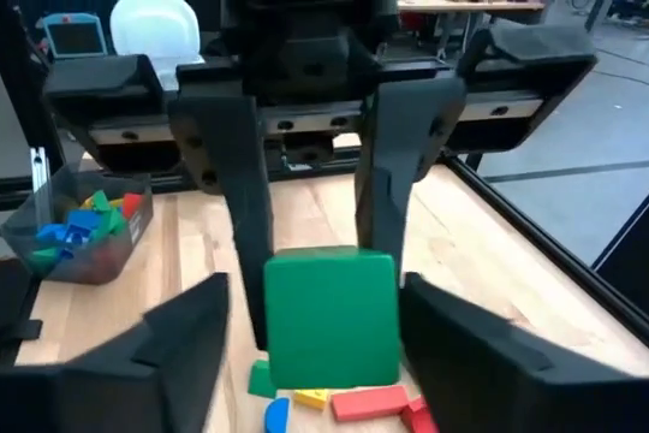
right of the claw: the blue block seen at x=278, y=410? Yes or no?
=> no
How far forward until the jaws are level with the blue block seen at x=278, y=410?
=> The blue block seen at x=278, y=410: 18.9 centimeters.
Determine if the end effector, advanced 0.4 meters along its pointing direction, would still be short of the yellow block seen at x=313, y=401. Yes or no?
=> no
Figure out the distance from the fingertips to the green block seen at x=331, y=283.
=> About 2.0 centimeters from the green block seen at x=331, y=283.
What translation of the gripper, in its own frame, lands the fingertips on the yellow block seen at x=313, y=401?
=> Measured from the fingertips in the gripper's own frame, the yellow block seen at x=313, y=401 lies 2.3 centimeters to the right, 25.3 centimeters down and 20.7 centimeters forward.
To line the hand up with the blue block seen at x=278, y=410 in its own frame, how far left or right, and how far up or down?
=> To line the gripper up with the blue block seen at x=278, y=410 in its own frame, it should move 1.2 centimeters to the left and 24.7 centimeters down.
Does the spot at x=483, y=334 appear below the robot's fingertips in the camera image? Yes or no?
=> Yes.
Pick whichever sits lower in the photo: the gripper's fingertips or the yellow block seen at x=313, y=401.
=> The yellow block seen at x=313, y=401 is lower in the photo.
